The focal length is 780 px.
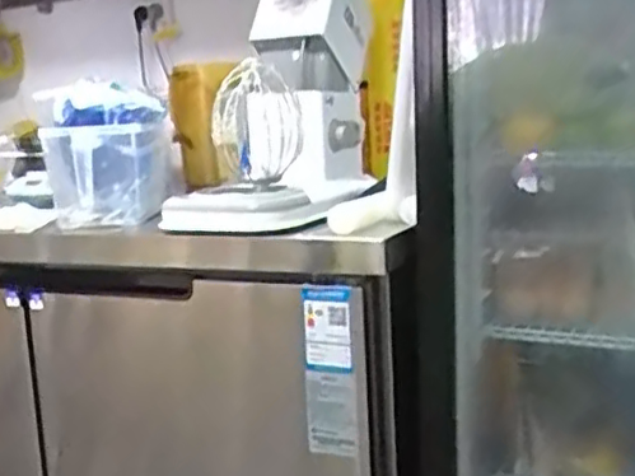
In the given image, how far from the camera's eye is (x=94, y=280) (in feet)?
4.263

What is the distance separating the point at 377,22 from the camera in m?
1.648

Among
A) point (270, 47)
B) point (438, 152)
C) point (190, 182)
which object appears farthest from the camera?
point (190, 182)

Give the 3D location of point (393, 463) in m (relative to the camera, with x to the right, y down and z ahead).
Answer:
(0.114, 0.336, 1.157)

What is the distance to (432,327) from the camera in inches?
44.56

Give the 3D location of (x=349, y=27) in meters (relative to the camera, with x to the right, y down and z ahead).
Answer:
(0.060, -0.396, 1.466)

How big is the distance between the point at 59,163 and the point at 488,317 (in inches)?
28.62

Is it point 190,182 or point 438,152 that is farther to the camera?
point 190,182

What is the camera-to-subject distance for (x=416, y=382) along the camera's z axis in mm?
1149

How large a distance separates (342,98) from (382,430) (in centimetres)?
60.9

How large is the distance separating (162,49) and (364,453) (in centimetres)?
161.3

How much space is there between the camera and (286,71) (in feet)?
4.565

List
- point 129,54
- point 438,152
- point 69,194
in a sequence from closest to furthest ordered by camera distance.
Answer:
point 438,152, point 69,194, point 129,54

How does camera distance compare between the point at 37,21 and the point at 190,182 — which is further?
the point at 37,21

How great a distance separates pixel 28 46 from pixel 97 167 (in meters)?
1.592

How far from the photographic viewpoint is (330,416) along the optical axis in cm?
109.7

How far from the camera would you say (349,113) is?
1453 mm

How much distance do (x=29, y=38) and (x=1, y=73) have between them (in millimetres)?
166

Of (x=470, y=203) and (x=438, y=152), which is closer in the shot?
(x=438, y=152)

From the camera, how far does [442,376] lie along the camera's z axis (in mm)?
1156

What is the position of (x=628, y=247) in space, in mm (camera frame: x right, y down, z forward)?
(570, 18, 1419)

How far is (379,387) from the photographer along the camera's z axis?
1158 mm

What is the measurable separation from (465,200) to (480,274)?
0.416ft
